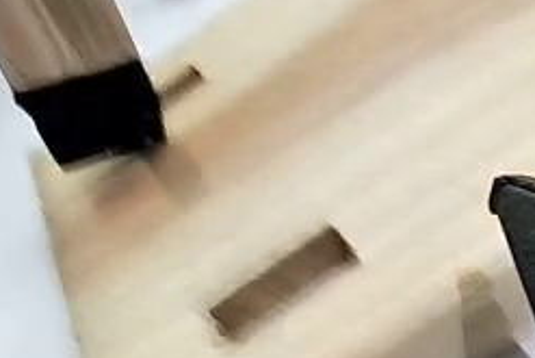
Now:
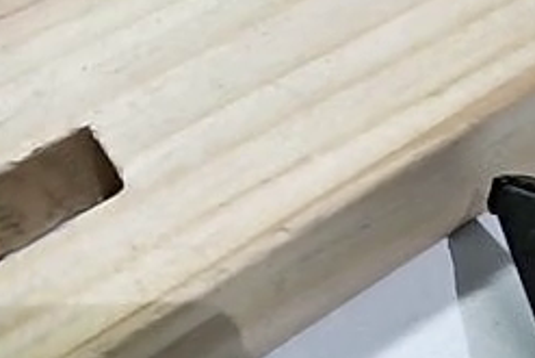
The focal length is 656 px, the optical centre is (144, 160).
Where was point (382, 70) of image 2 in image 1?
out of view
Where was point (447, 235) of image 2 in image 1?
out of view
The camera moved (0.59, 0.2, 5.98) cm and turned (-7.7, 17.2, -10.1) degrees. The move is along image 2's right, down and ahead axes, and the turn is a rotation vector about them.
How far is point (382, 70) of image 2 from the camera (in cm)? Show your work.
Match in image 1: out of view, so can't triangulate
Depth ≈ 9.2 cm
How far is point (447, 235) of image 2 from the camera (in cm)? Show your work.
Match in image 1: out of view, so can't triangulate
Depth ≈ 11.2 cm
